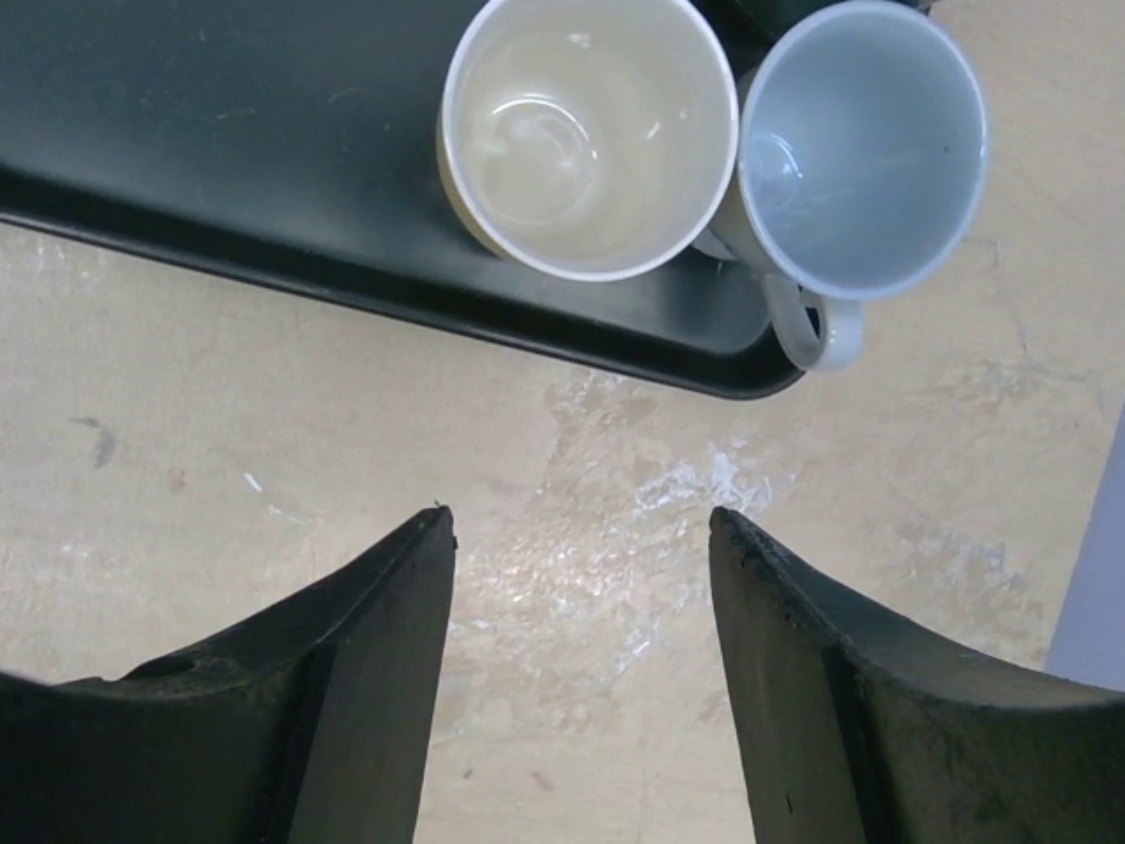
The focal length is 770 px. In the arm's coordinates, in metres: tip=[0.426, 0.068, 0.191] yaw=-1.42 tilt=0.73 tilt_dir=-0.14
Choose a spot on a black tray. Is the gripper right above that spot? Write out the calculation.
Black tray: at (197, 132)
Going straight down, the gripper lands at: (475, 445)
Offset right in the image: about -0.097 m
Offset up in the image: about 0.117 m
Image right, in the arm's axes = (cos(yaw), sin(yaw)) = (cos(-1.42), sin(-1.42)) = (0.150, -0.989)
Image up, in the arm's axes = (-sin(yaw), cos(yaw)) = (0.989, 0.150)
Move = offset right * image right + offset up * image up = -0.097 * (0.150, -0.989) + 0.117 * (0.989, 0.150) = (0.101, 0.113) m
Target = tip + move = (0.426, 0.068) + (0.101, 0.113) = (0.527, 0.181) m
Length of the move = sqrt(0.101^2 + 0.113^2) = 0.152 m
Lined up (within 0.02 m)? 0.152 >= 0.02, so no
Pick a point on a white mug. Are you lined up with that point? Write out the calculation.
White mug: at (860, 174)
Going straight down, the gripper lands at: (475, 445)
Offset right in the image: about 0.130 m
Offset up in the image: about 0.103 m
Image right, in the arm's axes = (cos(yaw), sin(yaw)) = (cos(-1.42), sin(-1.42)) = (0.150, -0.989)
Image up, in the arm's axes = (-sin(yaw), cos(yaw)) = (0.989, 0.150)
Move = offset right * image right + offset up * image up = 0.130 * (0.150, -0.989) + 0.103 * (0.989, 0.150) = (0.121, -0.113) m
Target = tip + move = (0.426, 0.068) + (0.121, -0.113) = (0.547, -0.045) m
Length of the move = sqrt(0.121^2 + (-0.113)^2) = 0.166 m
Lined up (within 0.02 m)? 0.166 >= 0.02, so no
